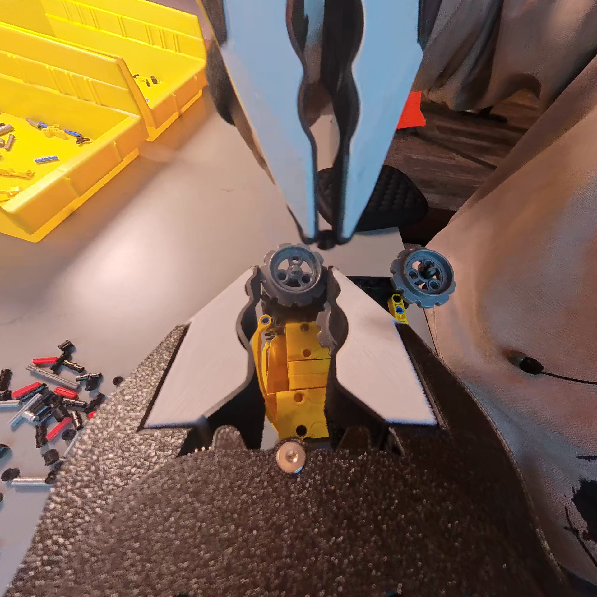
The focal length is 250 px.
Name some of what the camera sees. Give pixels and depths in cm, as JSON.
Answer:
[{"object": "yellow brick-built vehicle", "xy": [298, 371], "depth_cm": 14.3}, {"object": "bench", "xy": [161, 258], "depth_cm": 27.8}]

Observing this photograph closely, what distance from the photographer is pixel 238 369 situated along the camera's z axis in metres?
0.076

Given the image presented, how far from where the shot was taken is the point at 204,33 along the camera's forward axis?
0.491 m

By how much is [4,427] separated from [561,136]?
0.498 metres

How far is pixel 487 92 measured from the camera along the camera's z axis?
270 mm

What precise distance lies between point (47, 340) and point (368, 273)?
328 mm

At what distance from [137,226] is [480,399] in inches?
15.82

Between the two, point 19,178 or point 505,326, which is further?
point 19,178

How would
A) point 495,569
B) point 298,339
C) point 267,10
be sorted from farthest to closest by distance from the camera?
point 298,339 → point 267,10 → point 495,569

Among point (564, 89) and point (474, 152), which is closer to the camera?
point (564, 89)

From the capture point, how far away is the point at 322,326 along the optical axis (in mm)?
148

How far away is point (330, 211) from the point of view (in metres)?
0.341

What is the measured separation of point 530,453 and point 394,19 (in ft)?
0.957

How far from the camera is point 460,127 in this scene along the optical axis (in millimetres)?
2420

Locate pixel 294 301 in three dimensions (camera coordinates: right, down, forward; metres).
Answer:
(-0.002, 0.002, 0.142)

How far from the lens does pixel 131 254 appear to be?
0.897 ft

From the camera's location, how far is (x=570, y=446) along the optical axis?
17.4 cm

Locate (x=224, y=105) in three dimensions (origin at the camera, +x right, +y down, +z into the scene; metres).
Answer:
(-0.032, -0.085, 0.110)
